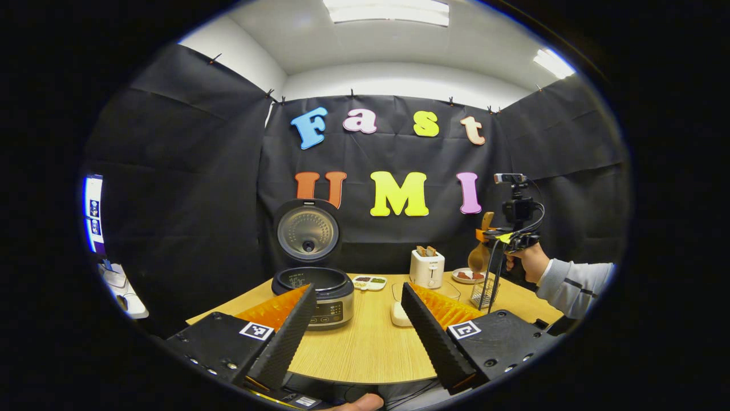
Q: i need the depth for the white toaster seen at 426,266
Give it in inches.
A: around 26.0 in
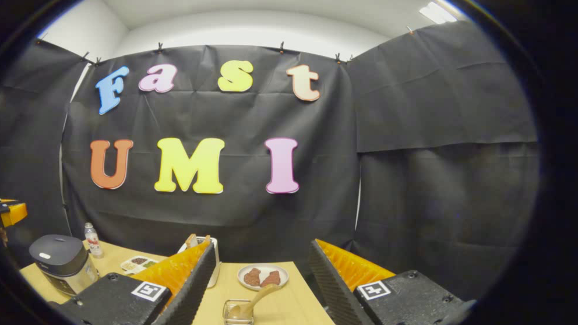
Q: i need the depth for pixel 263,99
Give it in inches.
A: around 38.6 in
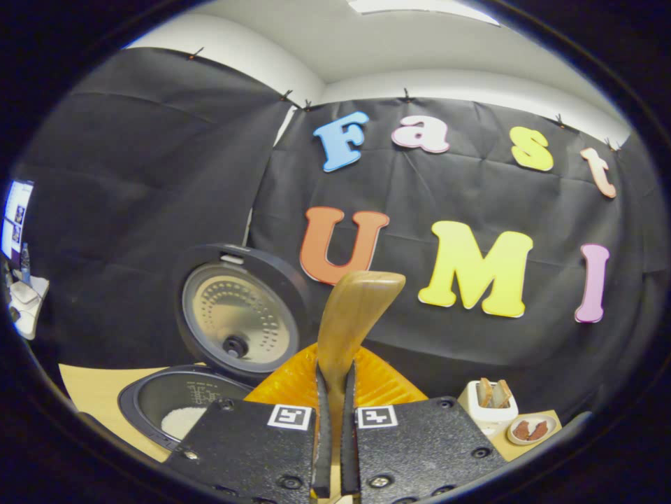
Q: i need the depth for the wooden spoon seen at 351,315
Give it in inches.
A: around 3.9 in
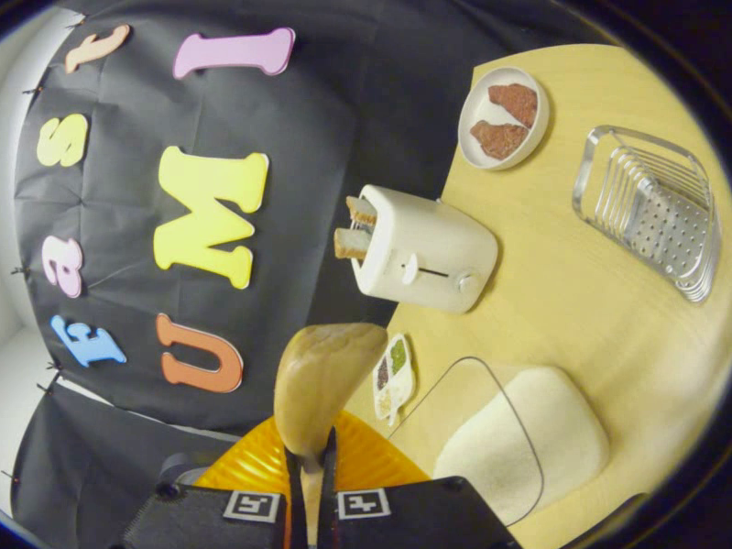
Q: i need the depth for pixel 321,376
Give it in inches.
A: around 3.6 in
